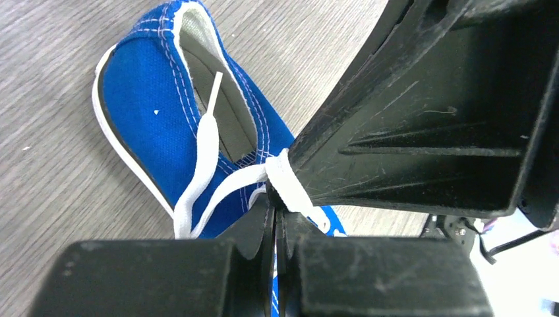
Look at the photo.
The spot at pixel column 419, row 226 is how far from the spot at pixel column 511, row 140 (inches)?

Estimated: 10.5 in.

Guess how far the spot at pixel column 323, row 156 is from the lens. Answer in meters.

About 0.097 m from the camera.

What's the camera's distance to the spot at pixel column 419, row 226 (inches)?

12.4 in or so.

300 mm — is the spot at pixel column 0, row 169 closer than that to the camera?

Yes.

